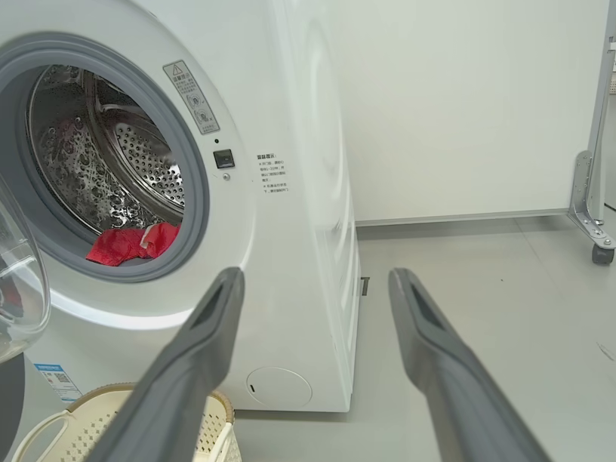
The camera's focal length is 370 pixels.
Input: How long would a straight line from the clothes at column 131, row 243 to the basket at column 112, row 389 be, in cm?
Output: 20.7 centimetres
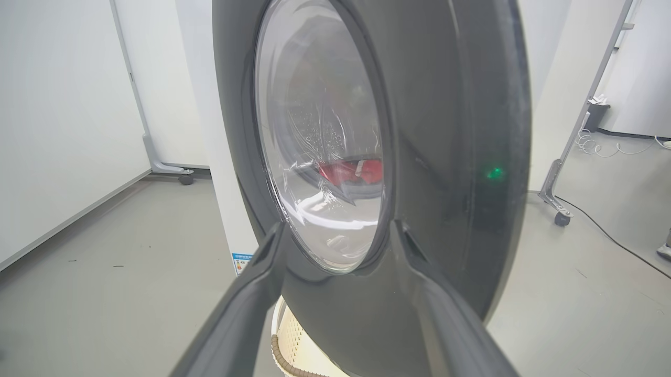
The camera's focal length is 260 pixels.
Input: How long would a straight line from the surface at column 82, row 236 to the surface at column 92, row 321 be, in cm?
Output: 25.5 centimetres
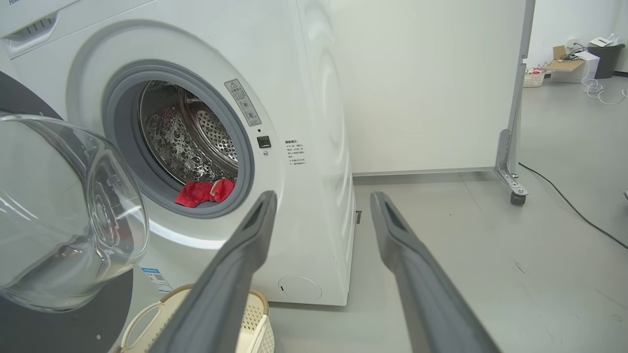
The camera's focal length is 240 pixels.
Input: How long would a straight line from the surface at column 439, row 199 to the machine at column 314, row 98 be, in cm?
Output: 65.1 centimetres
